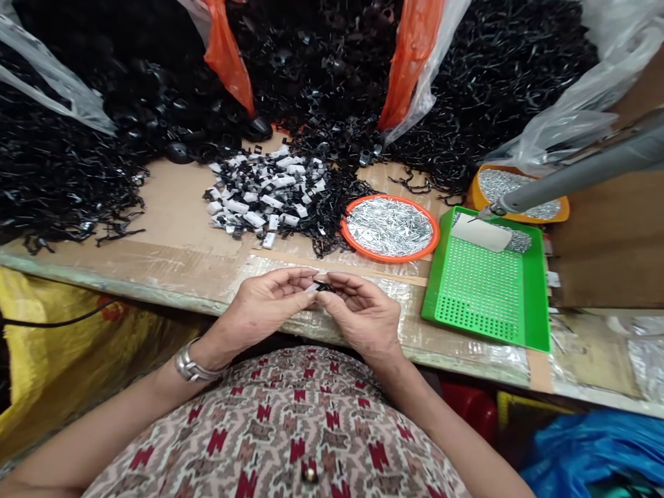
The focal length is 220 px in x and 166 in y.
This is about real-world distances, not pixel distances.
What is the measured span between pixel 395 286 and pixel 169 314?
0.546m

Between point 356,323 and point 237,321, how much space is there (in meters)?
0.119

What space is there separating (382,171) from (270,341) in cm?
46.2

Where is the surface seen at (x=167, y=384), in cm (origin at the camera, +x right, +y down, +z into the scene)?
(-15.1, 16.5, 18.5)

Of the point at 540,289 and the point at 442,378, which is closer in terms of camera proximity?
the point at 540,289

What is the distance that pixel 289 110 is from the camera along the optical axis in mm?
439

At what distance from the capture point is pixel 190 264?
0.292 m

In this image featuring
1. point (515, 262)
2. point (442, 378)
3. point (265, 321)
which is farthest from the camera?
point (442, 378)

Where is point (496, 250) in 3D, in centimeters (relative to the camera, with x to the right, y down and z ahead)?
(26.5, 0.2, 38.9)

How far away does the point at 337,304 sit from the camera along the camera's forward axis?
0.778ft

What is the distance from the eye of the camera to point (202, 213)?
327 millimetres

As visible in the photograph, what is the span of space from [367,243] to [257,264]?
17.4 cm

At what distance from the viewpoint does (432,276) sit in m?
0.340

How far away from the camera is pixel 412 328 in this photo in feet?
1.029

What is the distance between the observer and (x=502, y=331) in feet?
1.082

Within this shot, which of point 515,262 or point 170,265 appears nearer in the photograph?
point 170,265

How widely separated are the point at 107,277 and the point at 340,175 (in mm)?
416

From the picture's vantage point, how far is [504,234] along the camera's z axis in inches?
15.29

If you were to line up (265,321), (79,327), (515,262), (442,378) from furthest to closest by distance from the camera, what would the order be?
(442,378) > (515,262) > (79,327) > (265,321)

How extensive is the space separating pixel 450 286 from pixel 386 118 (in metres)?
0.389

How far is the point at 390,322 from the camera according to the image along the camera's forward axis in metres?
0.239

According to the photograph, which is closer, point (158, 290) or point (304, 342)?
point (158, 290)

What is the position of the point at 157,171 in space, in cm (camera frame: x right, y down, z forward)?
(-31.1, -18.3, 34.6)
